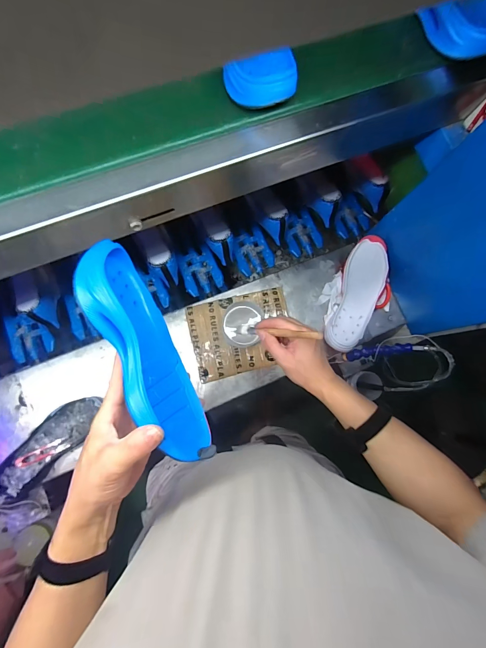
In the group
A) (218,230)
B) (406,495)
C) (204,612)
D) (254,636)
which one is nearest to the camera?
(254,636)

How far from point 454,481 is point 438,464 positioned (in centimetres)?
2.2

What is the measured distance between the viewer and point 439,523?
0.356 metres

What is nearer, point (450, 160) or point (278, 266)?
point (450, 160)

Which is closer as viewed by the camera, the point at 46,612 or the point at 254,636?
the point at 254,636

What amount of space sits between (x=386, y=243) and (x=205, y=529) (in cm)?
71.7

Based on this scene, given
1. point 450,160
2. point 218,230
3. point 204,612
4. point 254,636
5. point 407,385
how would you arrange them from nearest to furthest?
point 254,636
point 204,612
point 450,160
point 218,230
point 407,385

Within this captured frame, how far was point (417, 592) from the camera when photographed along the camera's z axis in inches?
8.30

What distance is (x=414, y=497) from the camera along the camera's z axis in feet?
1.238

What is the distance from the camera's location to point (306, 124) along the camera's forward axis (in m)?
0.379

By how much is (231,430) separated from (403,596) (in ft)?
4.363

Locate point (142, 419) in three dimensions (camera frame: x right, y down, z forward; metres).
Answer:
(-0.096, 0.091, 0.291)

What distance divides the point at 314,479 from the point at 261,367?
0.357 meters

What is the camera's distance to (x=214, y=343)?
2.314ft

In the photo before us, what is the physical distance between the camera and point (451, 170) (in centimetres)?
52.9

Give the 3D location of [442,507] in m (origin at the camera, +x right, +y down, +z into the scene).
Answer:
(0.233, 0.215, 0.357)

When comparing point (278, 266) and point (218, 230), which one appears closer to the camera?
point (218, 230)

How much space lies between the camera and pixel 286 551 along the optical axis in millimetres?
253

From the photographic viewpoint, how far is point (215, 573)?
0.244 meters

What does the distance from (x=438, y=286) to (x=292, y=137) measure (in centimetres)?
50.3

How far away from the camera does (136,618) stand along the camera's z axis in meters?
0.236

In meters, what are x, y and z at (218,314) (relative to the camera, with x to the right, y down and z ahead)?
(-0.058, -0.023, 0.724)

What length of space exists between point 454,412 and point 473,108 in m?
1.610
